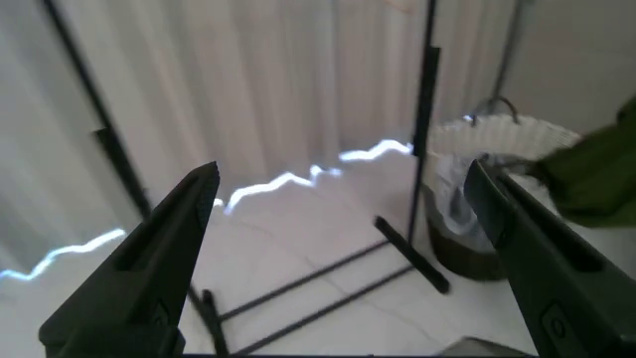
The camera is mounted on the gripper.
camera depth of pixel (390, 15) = 140 centimeters
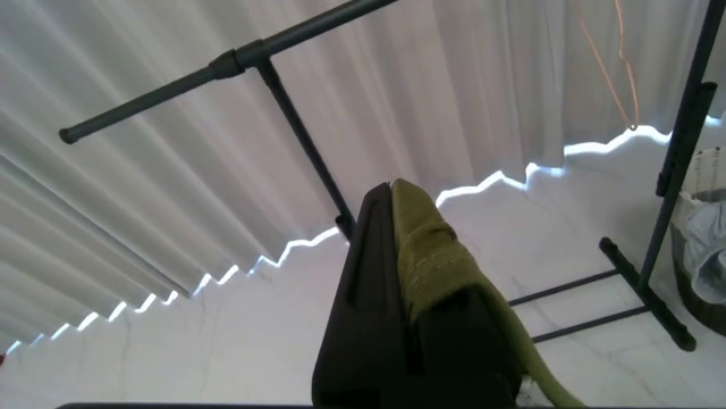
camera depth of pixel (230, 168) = 151 centimeters
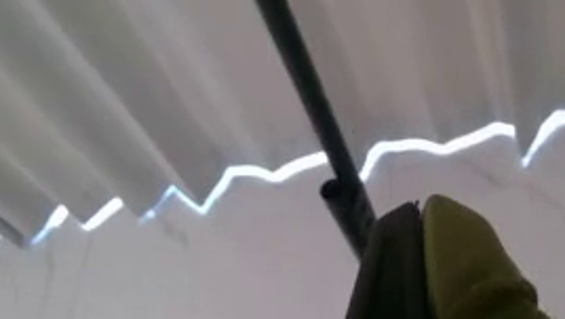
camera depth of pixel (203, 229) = 169 centimeters
